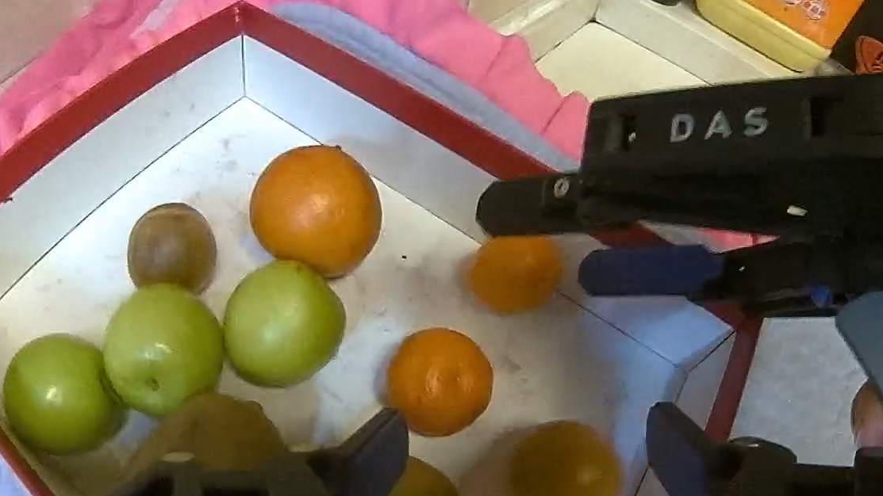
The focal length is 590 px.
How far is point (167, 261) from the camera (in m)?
0.20
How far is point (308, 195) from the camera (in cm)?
21.8
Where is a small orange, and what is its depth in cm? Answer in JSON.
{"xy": [439, 373], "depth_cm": 21.4}
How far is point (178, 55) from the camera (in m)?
0.24
